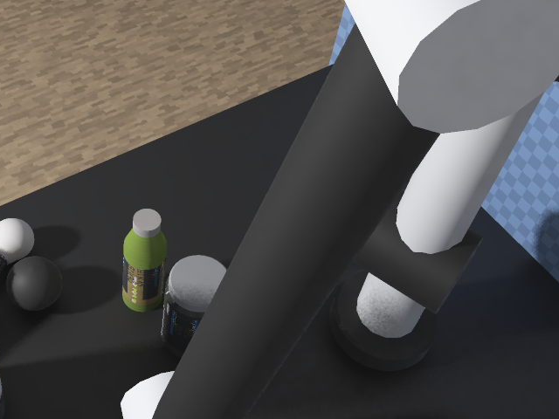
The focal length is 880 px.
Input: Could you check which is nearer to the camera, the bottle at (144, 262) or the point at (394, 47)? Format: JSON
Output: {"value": "point at (394, 47)"}
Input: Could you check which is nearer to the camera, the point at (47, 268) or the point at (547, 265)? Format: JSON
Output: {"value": "point at (47, 268)"}
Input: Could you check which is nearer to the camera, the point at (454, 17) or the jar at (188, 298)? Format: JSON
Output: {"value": "point at (454, 17)"}
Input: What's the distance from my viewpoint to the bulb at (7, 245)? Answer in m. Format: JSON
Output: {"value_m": 1.028}
